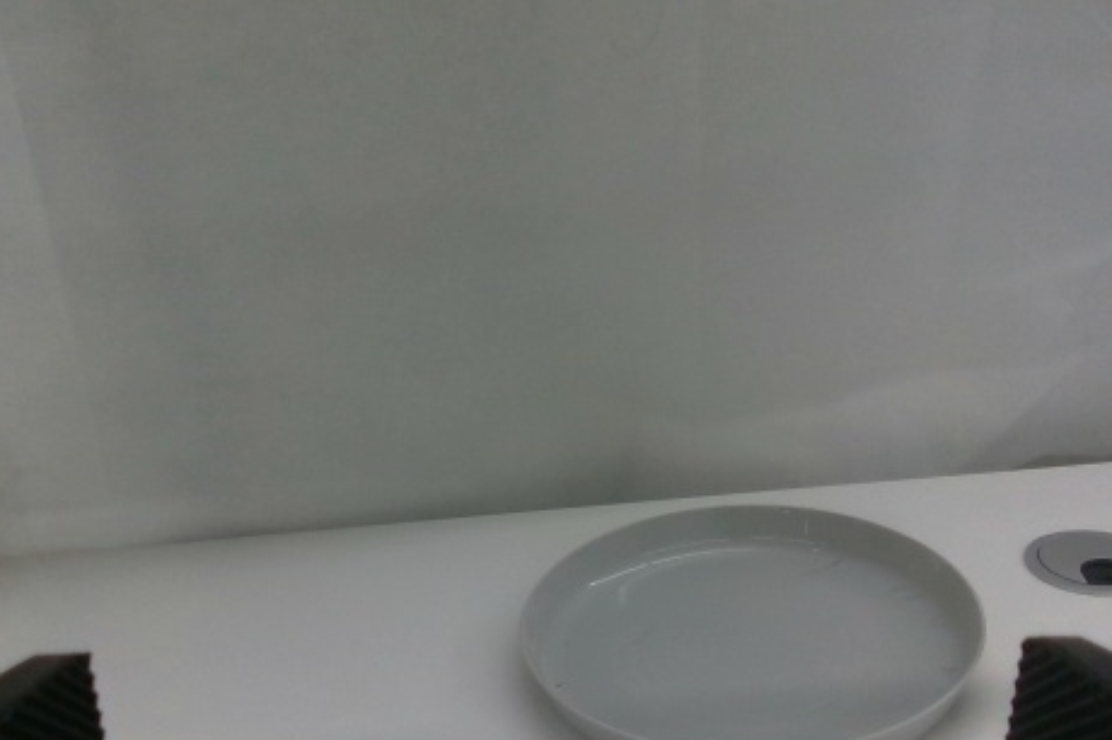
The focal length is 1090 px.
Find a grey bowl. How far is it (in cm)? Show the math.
Position in the image: (750, 632)
Endpoints: (520, 644), (982, 644)
Size in the image = 982 - 520 = 462 px
True size ≈ 18.2 cm
Depth = focal length × true size / size in the image = 1090 × 18.2 / 462 = 42.9 cm
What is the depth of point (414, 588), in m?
0.547
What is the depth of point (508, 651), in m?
0.482
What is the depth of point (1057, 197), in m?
0.569
